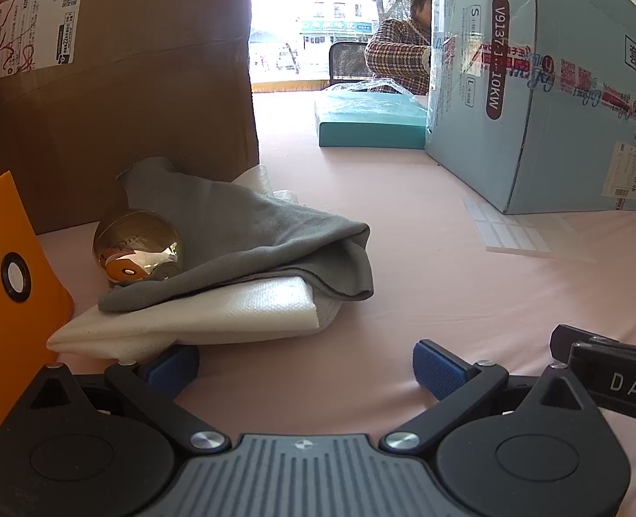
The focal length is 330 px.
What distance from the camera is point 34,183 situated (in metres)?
0.221

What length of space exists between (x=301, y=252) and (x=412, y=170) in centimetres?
25.0

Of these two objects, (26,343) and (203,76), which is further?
(203,76)

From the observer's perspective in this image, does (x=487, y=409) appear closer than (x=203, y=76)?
Yes

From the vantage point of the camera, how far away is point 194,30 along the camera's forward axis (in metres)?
0.195

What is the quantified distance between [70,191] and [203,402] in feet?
0.787

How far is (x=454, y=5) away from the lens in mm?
258

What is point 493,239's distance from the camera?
24.3 centimetres

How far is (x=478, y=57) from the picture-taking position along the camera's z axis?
0.833 ft

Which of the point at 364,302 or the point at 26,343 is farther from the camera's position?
the point at 364,302

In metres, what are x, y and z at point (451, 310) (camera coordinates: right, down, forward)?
(0.077, 0.029, 0.181)

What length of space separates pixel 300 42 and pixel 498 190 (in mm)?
3236

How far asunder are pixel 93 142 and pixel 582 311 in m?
0.393

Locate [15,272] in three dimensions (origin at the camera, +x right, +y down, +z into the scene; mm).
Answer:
(-148, 6, 114)

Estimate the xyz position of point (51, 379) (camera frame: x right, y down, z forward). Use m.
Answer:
(-0.076, 0.034, 0.069)

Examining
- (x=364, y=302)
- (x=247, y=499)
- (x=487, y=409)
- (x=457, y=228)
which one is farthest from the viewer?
(x=457, y=228)

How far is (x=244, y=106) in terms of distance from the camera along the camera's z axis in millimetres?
243

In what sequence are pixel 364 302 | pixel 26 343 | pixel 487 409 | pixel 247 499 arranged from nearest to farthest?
pixel 247 499
pixel 487 409
pixel 26 343
pixel 364 302

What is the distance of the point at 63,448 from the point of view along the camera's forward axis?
0.044 meters

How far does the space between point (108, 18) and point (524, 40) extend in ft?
1.080

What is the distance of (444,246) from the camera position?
23.3 centimetres

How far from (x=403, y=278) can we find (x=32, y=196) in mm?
331

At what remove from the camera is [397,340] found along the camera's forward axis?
0.164 m
